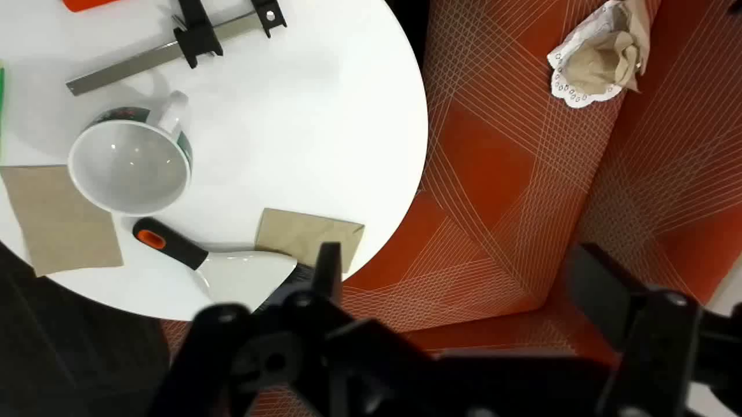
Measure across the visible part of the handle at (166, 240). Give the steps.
Real size ≈ 10.4 cm
Opposite edges: (135, 223), (203, 261)
Size in pixels = √((203 − 135)² + (261 − 223)²) = 78 px
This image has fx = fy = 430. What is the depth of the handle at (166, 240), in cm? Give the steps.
Distance = focal length × real size / size in pixels = 430 × 10.4 / 78 = 57.3 cm
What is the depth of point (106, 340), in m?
1.637
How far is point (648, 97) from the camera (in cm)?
100.0
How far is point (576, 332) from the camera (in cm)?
130.0
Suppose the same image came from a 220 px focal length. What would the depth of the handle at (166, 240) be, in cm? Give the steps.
Distance = focal length × real size / size in pixels = 220 × 10.4 / 78 = 29.3 cm
